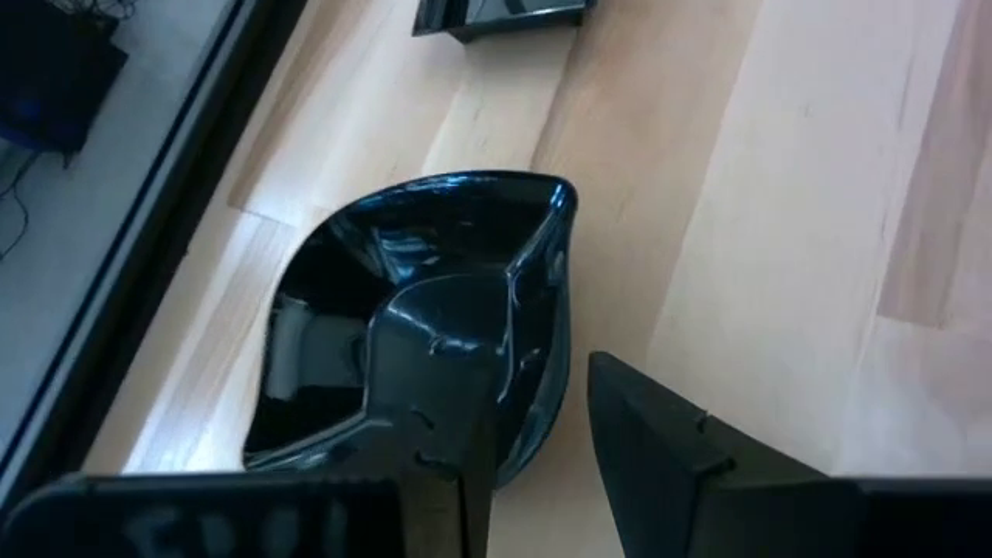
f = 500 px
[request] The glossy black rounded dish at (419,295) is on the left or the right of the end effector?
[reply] Left
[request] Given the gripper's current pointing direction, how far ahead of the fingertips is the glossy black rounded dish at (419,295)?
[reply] 1.6 inches
